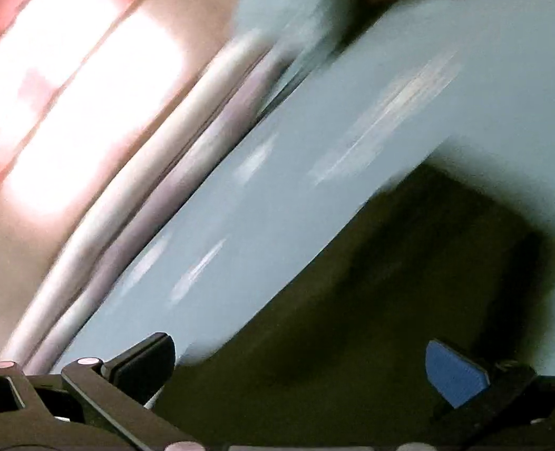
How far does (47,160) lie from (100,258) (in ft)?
5.383

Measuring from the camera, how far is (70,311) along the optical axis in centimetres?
116.1

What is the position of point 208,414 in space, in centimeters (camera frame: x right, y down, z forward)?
(-5.5, 14.5, 27.4)

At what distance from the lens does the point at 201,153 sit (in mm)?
1066

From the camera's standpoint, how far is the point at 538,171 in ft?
0.701

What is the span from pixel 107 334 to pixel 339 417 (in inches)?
30.79

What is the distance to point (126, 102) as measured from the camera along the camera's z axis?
7.606 ft

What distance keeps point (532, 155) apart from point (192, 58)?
244.0 centimetres

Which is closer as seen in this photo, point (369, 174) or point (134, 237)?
point (369, 174)

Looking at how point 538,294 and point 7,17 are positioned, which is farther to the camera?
point 7,17

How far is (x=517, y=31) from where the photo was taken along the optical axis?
13.40 inches

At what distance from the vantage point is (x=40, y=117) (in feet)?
7.224

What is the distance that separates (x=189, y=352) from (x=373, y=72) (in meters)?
0.510

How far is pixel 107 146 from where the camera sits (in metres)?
2.381

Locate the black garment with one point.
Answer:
[368,307]

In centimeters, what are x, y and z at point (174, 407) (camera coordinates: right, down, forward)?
(-10.0, 17.0, 33.3)

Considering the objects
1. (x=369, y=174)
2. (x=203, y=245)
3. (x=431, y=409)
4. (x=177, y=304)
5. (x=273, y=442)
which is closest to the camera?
(x=431, y=409)

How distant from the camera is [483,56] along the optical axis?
0.366 m
